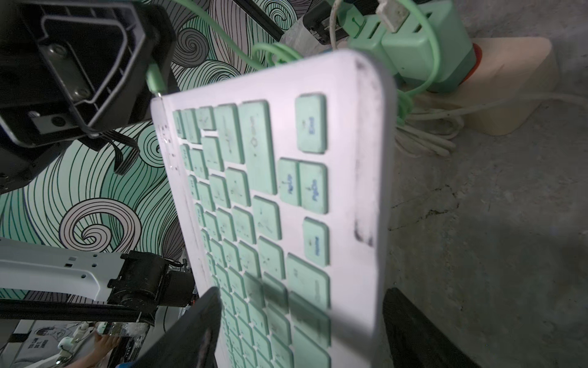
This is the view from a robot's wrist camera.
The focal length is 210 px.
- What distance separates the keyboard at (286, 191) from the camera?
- The camera is 6.6 cm from the keyboard at (286, 191).
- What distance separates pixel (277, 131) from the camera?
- The camera is 6.3 cm from pixel (277, 131).
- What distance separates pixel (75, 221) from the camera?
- The camera is 54.3 cm from pixel (75, 221).
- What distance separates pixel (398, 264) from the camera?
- The camera is 15.8 cm from pixel (398, 264).
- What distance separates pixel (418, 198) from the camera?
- The camera is 16.4 cm from pixel (418, 198).
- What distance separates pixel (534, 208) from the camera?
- The camera is 11.4 cm from pixel (534, 208).
